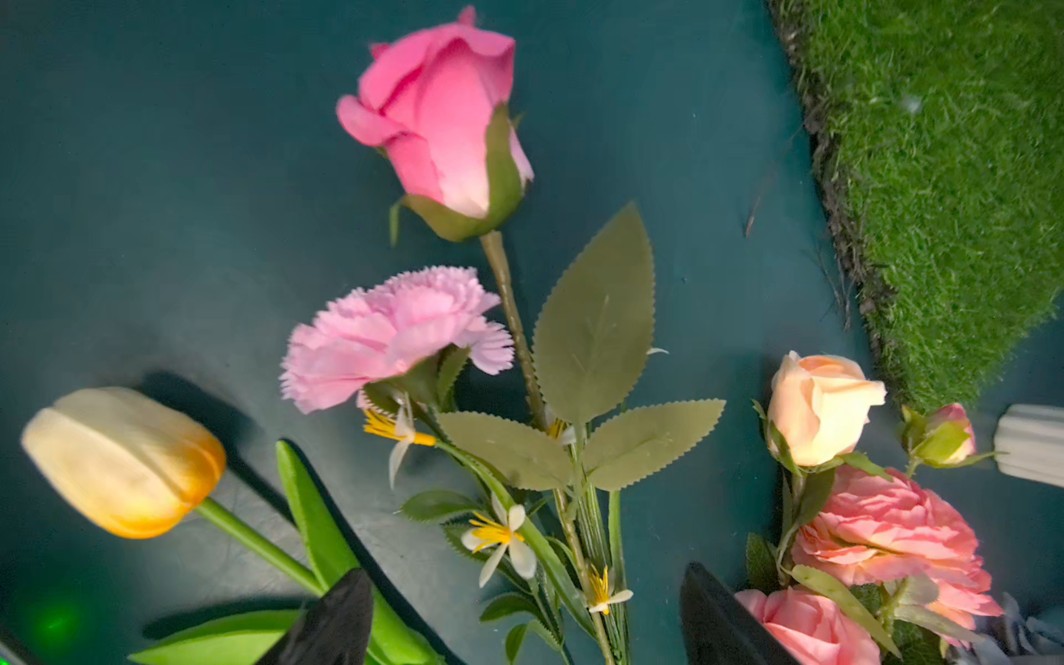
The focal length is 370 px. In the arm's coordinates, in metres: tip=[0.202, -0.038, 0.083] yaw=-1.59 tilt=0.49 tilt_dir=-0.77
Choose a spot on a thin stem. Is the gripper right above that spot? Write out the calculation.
Thin stem: pixel (212, 511)
Spot straight below the gripper: (482, 489)
Offset right in the image ≈ -0.087 m
Offset up in the image ≈ 0.002 m
Image right, in the arm's axes = (cos(yaw), sin(yaw)) = (cos(-1.59), sin(-1.59)) = (-0.019, -1.000)
Image up, in the arm's axes = (-sin(yaw), cos(yaw)) = (1.000, -0.019)
Move = offset right * image right + offset up * image up = -0.087 * (-0.019, -1.000) + 0.002 * (1.000, -0.019) = (0.004, 0.087) m
Target = tip + move = (0.202, -0.038) + (0.004, 0.087) = (0.206, 0.049) m
Distance to move = sqrt(0.004^2 + 0.087^2) = 0.087 m
Lined up (within 0.02 m)? 0.087 >= 0.02, so no
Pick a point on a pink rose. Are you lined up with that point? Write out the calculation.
Pink rose: pixel (803, 617)
Spot straight below the gripper: (482, 489)
Offset right in the image ≈ 0.166 m
Offset up in the image ≈ -0.086 m
Image right, in the arm's axes = (cos(yaw), sin(yaw)) = (cos(-1.59), sin(-1.59)) = (-0.019, -1.000)
Image up, in the arm's axes = (-sin(yaw), cos(yaw)) = (1.000, -0.019)
Move = offset right * image right + offset up * image up = 0.166 * (-0.019, -1.000) + (-0.086) * (1.000, -0.019) = (-0.089, -0.164) m
Target = tip + move = (0.202, -0.038) + (-0.089, -0.164) = (0.113, -0.202) m
Distance to move = sqrt((-0.089)^2 + (-0.164)^2) = 0.187 m
Lined up (within 0.02 m)? 0.187 >= 0.02, so no
